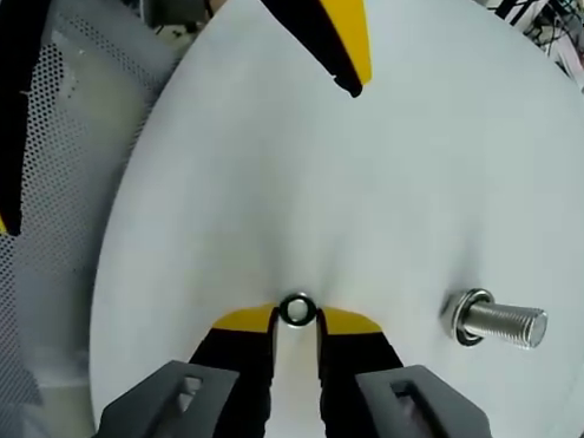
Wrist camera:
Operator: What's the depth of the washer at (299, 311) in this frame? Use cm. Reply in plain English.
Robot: The camera is separated from the washer at (299, 311) by 12.3 centimeters.
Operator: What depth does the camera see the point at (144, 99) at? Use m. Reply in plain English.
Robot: Seen from the camera, the point at (144, 99) lies at a depth of 0.142 meters.
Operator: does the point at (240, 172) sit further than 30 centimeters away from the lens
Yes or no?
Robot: no
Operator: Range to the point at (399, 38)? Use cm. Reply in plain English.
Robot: Looking through the camera, the point at (399, 38) is about 15.7 centimeters away.
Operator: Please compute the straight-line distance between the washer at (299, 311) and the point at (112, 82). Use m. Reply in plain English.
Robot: Straight-line distance, the washer at (299, 311) to the point at (112, 82): 0.181 meters.
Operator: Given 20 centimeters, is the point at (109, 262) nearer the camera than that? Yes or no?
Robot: yes
